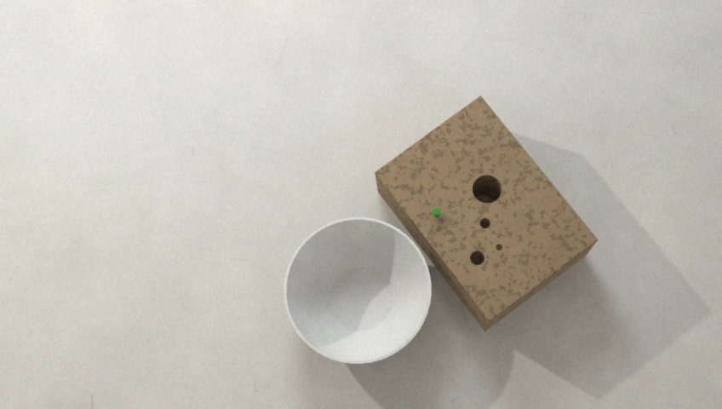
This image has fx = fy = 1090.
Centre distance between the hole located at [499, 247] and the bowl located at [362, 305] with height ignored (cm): 10 cm
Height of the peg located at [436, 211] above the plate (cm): 1 cm
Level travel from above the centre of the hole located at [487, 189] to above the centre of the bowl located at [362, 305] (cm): 12 cm
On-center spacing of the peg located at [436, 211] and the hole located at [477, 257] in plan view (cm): 4 cm
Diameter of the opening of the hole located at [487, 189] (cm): 2 cm
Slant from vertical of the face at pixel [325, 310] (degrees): 48°
